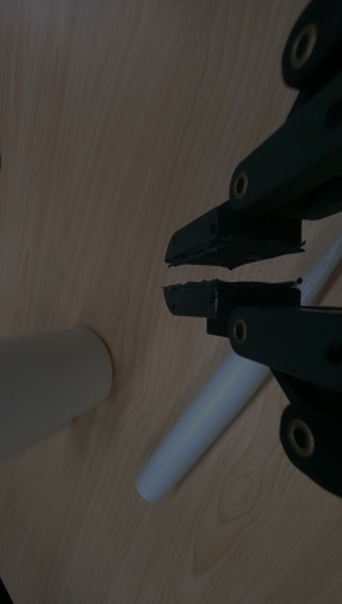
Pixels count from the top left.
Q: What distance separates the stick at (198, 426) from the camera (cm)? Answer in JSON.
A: {"estimate_cm": 18.5}
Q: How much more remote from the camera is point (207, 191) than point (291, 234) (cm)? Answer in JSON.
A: {"estimate_cm": 10.9}
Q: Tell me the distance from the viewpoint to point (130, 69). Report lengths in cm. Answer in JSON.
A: {"estimate_cm": 21.0}
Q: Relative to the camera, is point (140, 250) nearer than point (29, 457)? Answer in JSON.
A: {"estimate": true}
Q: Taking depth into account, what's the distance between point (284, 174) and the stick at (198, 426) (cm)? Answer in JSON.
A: {"estimate_cm": 16.2}
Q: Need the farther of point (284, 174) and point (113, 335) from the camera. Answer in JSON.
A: {"estimate": "point (113, 335)"}
